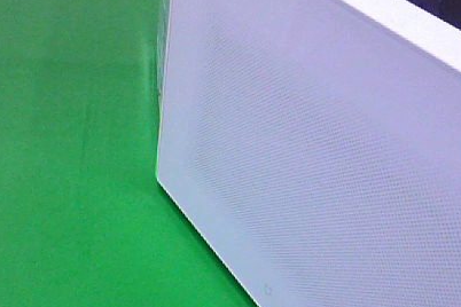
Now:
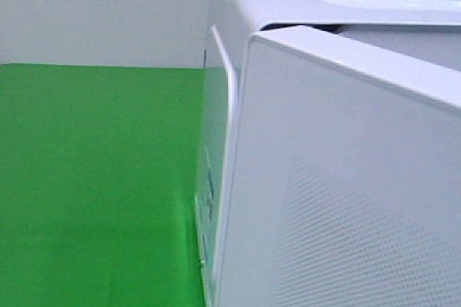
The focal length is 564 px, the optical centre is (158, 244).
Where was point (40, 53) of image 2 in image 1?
out of view
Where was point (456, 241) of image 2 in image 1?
[283, 47]
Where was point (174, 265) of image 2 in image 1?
[138, 94]
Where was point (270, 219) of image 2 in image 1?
[195, 42]
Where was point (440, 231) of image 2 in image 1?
[277, 42]
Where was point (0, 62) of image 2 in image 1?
out of view
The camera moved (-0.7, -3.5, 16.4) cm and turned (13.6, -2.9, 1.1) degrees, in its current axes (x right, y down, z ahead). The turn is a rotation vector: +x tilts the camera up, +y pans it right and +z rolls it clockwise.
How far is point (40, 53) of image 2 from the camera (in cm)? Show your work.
Match in image 1: out of view, so can't triangulate
Depth ≈ 100.3 cm
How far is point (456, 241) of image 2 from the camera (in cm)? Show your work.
Match in image 1: (283, 47)
Lens distortion: small
Corrected for the turn = (283, 47) rotated by (-13.6, 2.9, -1.1) degrees = (304, 184)
Shift in x = 304 − 456 = -152 px
Pixels from centre = 304 − 158 = 146 px
Depth = (focal length × move right − pixels from centre × move ahead) / shift = (564 × (-0.7) − 146 × 16.4) / (-152) = (-394.8 − 2394.4) / (-152) = -2789.2 / (-152) = 18.3 cm
